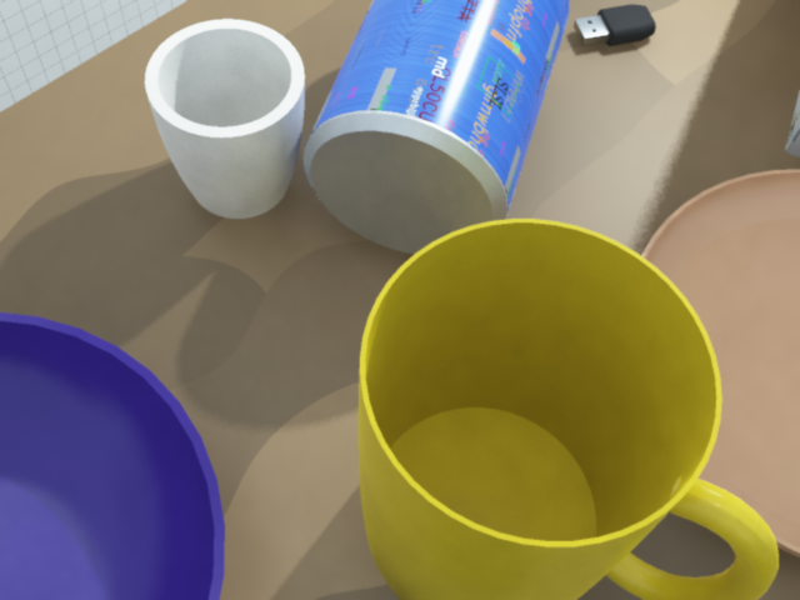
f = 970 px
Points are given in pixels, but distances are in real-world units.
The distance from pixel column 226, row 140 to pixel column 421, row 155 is 6.5 centimetres.
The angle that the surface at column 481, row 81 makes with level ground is 27°.
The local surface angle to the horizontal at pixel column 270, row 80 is 85°.
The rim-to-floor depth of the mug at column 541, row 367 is 10.6 centimetres.
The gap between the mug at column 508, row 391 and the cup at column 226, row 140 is 9.3 centimetres.
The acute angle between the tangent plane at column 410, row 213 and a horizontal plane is 90°.
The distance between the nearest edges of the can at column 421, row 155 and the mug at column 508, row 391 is 5.0 centimetres.
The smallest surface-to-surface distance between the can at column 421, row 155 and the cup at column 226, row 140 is 0.5 centimetres.
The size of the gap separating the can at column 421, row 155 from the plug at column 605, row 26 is 3.0 centimetres.
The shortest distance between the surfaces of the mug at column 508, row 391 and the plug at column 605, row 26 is 17.9 centimetres.
